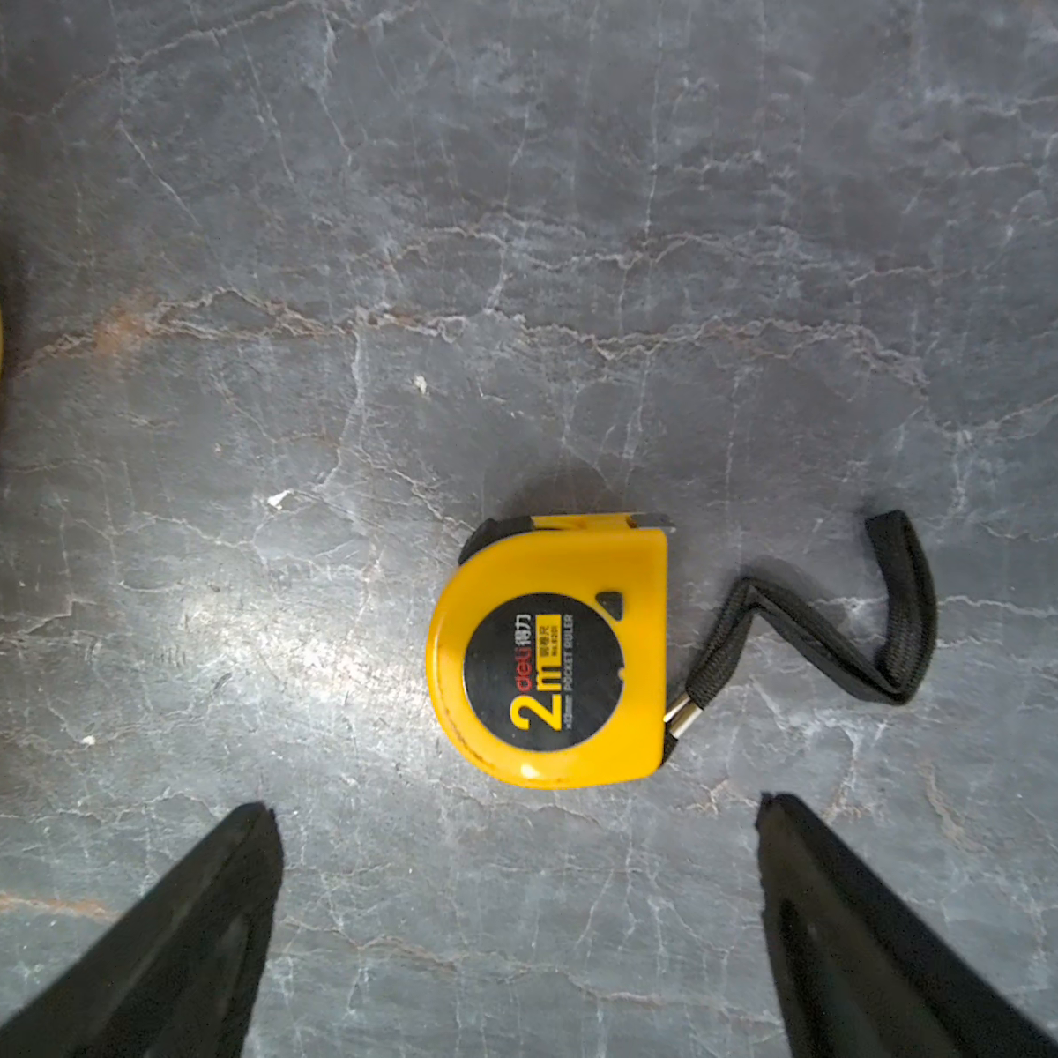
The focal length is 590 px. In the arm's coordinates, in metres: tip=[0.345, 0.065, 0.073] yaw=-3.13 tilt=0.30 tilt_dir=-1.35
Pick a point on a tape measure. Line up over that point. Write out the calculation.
Tape measure: at (545, 644)
Spot straight below the gripper: (528, 723)
Gap right in the image ≈ 0.003 m
Gap up in the image ≈ 0.018 m
Image right, in the arm's axes = (cos(yaw), sin(yaw)) = (cos(-3.13), sin(-3.13)) = (-1.000, -0.012)
Image up, in the arm's axes = (-sin(yaw), cos(yaw)) = (0.012, -1.000)
Move = gap right × image right + gap up × image up = 0.003 × (-1.000, -0.012) + 0.018 × (0.012, -1.000) = (-0.003, -0.018) m
Goal = tip + move = (0.345, 0.065) + (-0.003, -0.018) = (0.342, 0.047) m
Length of the move = √((-0.003)² + (-0.018)²) = 0.018 m
Already lined up (within 0.02 m)? 0.018 < 0.02, so yes
